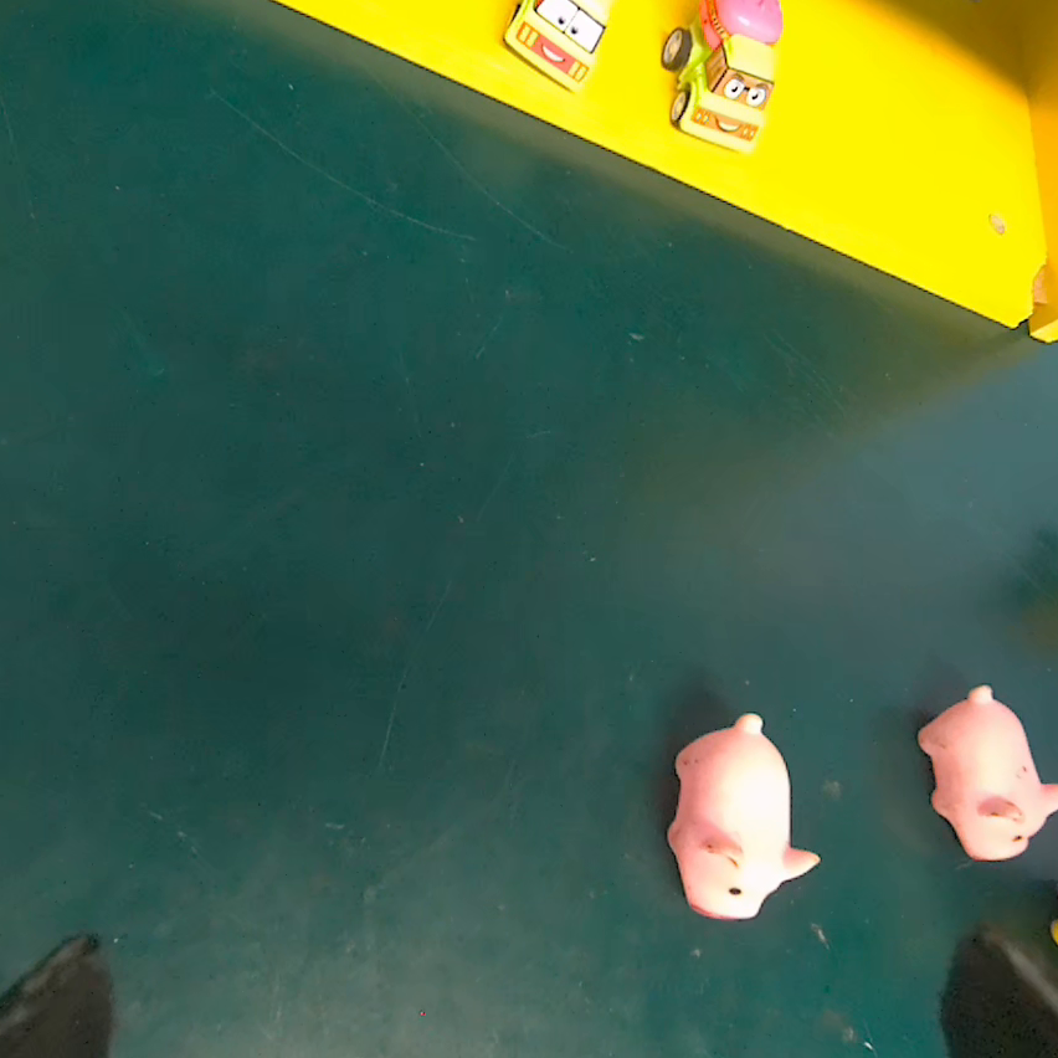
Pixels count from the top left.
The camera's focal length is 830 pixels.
Input: Before I pick it up, is the pink plastic pig at (732, 828) wider than 80 millimetres?
Output: No.
Input: Camera-to-pink plastic pig at (732, 828) range? Tell me briefly.
Output: 216 millimetres or so.
